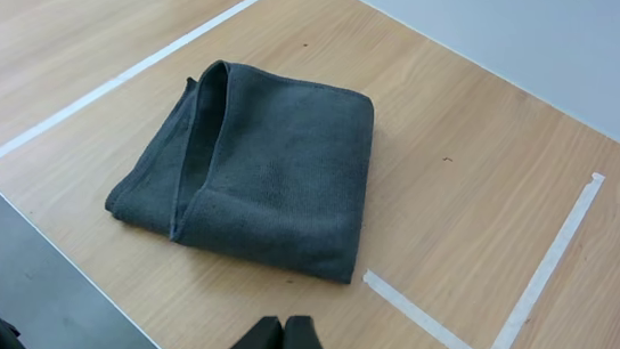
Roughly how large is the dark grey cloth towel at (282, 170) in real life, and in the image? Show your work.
Physical span ~ 20.4 cm
Endpoints: (152, 139), (365, 191)
Apparent span = sqrt((365 - 152)**2 + (191 - 139)**2) = 219 px
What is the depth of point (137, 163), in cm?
39.7
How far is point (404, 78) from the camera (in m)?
0.493
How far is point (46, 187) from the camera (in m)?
0.382
